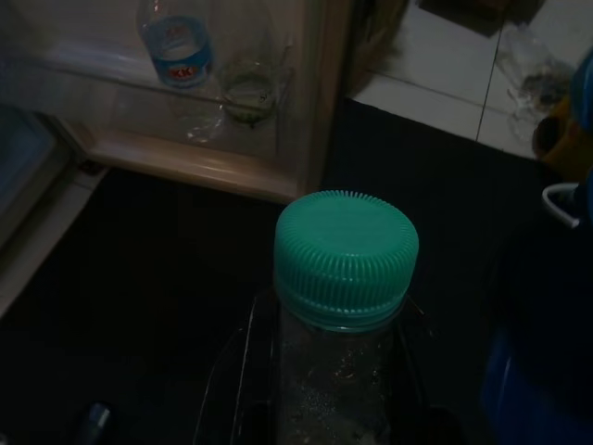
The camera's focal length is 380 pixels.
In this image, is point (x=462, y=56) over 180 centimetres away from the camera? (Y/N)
N
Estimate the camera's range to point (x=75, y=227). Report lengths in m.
0.779 metres
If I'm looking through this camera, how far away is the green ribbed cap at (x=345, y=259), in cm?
6.6 centimetres
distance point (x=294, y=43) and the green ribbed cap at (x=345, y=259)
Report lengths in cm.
35.5 centimetres
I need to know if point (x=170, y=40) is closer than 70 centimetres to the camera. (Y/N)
Y
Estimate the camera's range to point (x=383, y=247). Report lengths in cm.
6.9 centimetres
